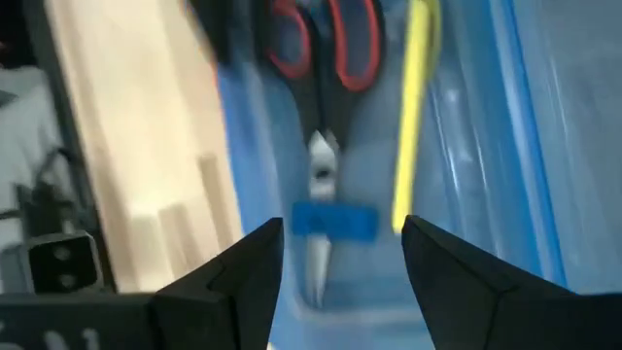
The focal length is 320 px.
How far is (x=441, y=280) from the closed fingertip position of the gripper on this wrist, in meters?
0.037

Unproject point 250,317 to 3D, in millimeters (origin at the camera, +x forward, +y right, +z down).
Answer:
(70, -14, 31)

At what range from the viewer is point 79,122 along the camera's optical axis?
0.806 ft

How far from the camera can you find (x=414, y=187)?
18.1 cm

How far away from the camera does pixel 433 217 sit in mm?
178

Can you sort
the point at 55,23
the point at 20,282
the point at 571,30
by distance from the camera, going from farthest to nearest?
the point at 55,23, the point at 20,282, the point at 571,30

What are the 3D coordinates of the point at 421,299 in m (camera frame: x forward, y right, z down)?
(0.092, 0.032, 0.036)

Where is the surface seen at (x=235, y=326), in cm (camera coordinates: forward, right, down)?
(6.2, -1.5, 2.9)

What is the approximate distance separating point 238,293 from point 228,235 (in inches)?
6.18

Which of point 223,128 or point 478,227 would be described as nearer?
point 478,227

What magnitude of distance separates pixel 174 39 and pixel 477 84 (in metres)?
0.198

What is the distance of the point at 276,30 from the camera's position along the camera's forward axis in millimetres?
192

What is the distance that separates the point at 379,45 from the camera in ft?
0.580

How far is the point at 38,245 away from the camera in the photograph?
0.197 meters

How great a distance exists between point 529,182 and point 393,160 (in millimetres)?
70

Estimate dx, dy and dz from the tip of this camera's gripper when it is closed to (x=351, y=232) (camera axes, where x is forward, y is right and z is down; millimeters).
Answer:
(73, 12, 13)

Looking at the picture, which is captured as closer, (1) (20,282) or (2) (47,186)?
(1) (20,282)

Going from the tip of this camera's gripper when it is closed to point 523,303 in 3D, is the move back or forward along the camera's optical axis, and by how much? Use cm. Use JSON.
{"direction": "back", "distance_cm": 5.5}

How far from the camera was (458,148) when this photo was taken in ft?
0.569

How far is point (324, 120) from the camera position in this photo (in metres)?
0.186

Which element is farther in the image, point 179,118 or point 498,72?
point 179,118

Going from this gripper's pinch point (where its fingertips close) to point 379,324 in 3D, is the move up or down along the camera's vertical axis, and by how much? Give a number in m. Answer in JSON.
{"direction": "down", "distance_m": 0.067}

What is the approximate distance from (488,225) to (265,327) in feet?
0.450

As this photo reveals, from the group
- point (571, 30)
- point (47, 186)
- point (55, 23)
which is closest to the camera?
point (571, 30)

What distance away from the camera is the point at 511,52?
163 mm

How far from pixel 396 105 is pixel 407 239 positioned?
0.103 metres

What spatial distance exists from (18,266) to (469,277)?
0.243 meters
